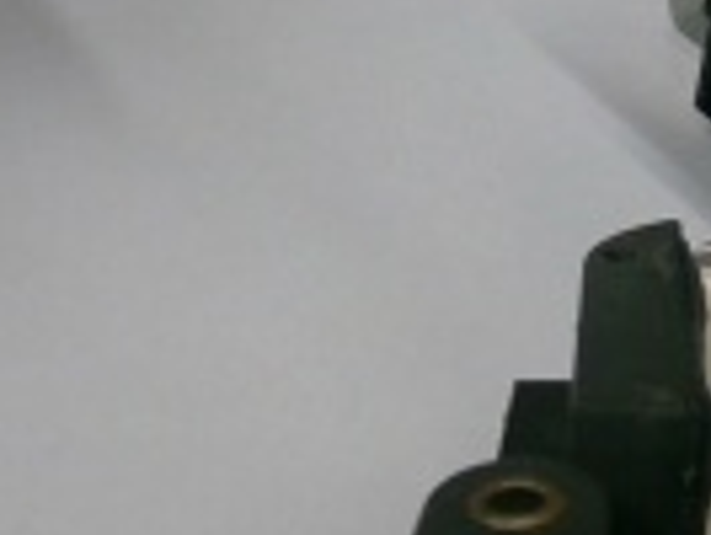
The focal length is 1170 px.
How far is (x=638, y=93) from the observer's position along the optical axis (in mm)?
194

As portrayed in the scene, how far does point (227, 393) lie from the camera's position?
17.7 centimetres

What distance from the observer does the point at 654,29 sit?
0.202 meters

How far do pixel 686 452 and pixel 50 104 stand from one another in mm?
177

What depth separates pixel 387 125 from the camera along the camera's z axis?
0.203 metres

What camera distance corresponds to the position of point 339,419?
0.169 metres

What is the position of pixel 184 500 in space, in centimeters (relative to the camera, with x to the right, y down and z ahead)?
(-2.2, 3.1, 16.7)

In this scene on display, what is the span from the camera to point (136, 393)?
7.12 inches

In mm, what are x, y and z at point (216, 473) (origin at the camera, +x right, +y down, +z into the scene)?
(-18, 28, 168)

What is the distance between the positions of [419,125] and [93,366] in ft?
0.209

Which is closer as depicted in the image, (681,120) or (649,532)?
(649,532)

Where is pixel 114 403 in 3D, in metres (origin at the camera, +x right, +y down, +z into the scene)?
(-0.033, 0.019, 0.181)

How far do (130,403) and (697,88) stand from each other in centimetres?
9.7

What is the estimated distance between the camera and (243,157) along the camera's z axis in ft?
0.679

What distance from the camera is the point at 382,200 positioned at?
0.192m

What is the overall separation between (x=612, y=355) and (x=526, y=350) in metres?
0.089

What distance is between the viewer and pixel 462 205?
0.615ft

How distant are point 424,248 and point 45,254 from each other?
6.2 cm
